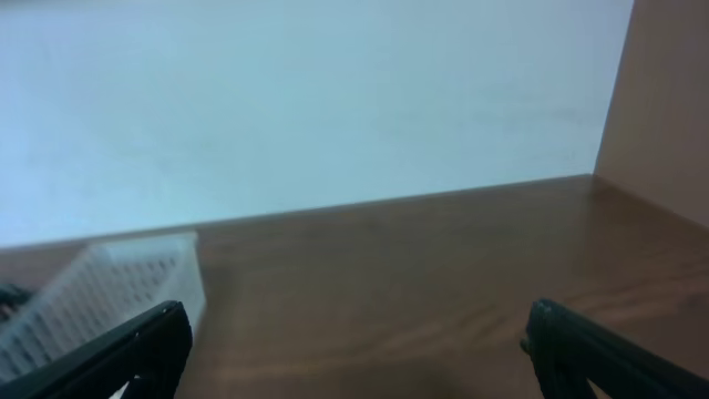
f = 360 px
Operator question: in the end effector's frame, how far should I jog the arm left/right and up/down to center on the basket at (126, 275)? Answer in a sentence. The gripper should go 0.263 meters to the left and 0.183 meters down.
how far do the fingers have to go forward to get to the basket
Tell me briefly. I'd say 0.266 meters.
